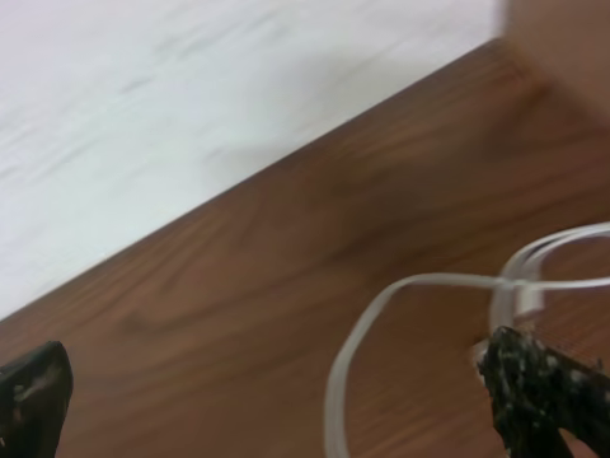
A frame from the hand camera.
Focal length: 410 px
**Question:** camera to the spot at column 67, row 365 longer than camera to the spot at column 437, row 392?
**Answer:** no

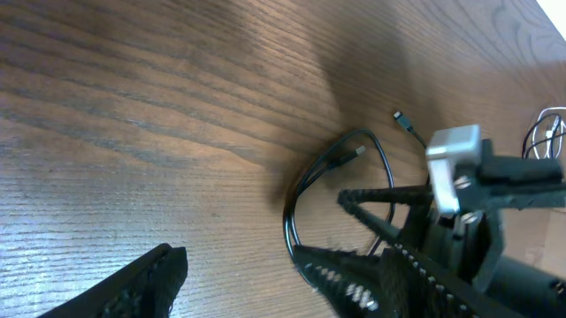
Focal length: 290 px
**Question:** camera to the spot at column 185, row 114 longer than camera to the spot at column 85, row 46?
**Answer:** yes

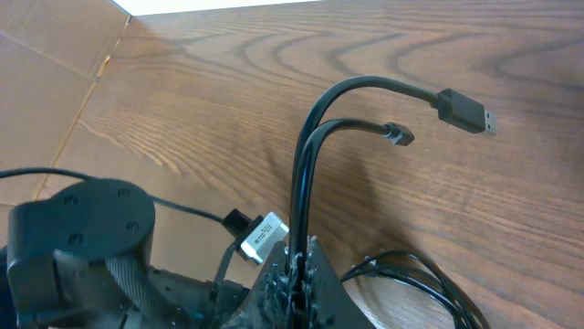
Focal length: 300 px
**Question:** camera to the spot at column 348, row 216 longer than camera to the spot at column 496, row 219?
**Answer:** yes

